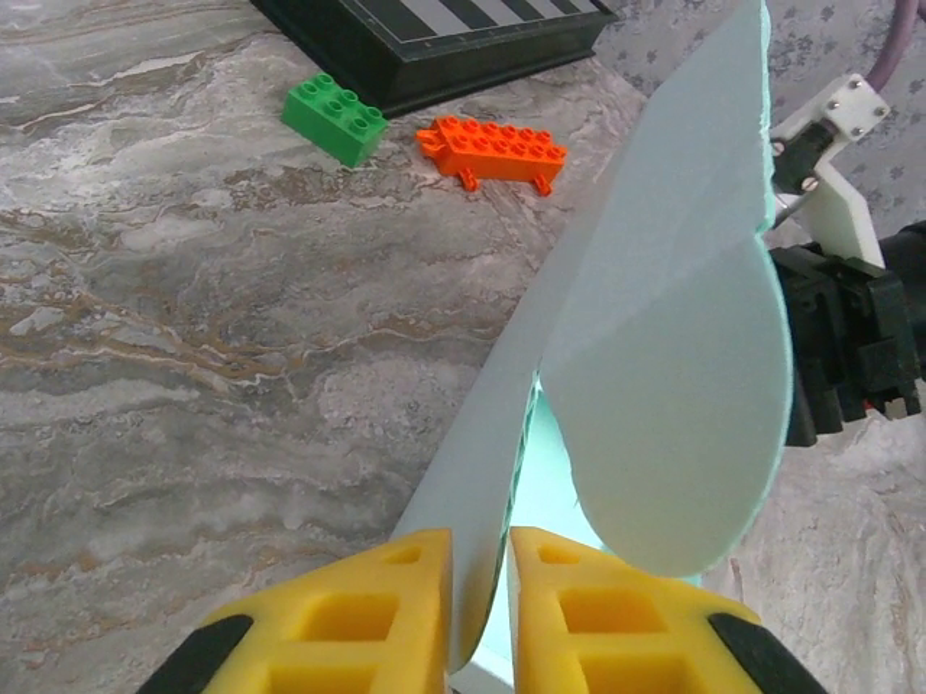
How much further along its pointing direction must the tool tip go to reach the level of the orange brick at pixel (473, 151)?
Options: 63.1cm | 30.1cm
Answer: 30.1cm
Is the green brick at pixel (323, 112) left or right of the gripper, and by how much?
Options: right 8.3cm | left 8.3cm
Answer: left 8.3cm
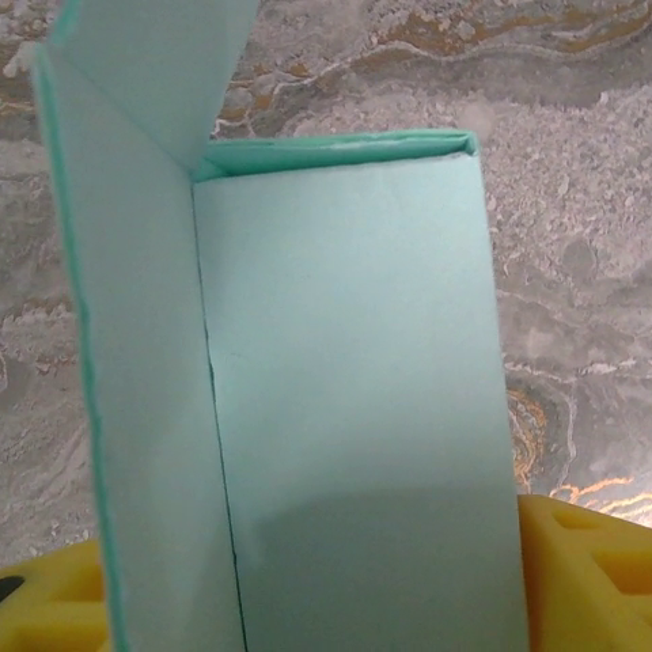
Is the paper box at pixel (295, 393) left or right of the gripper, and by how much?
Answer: left 1.2cm
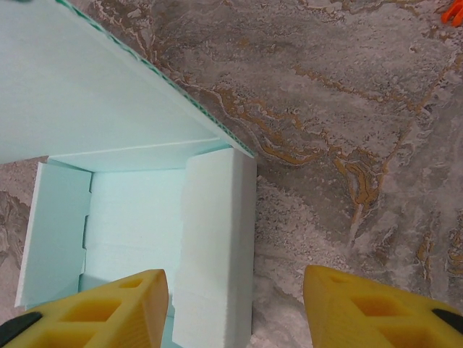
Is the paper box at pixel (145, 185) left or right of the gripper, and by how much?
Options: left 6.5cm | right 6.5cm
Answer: left 6.5cm
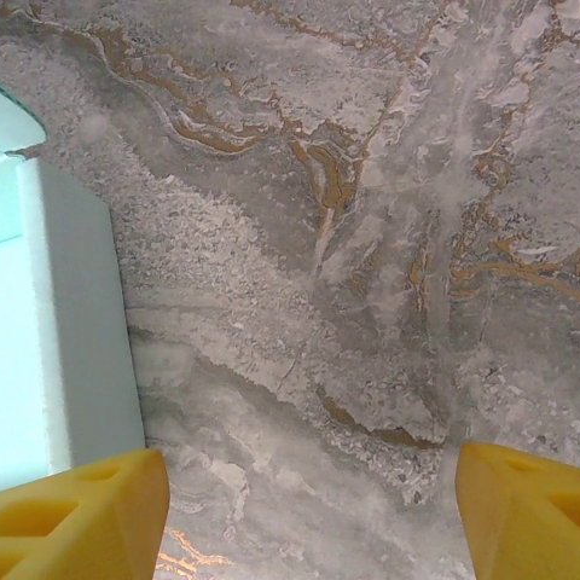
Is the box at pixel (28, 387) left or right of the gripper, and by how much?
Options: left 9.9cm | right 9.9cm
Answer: left 9.9cm
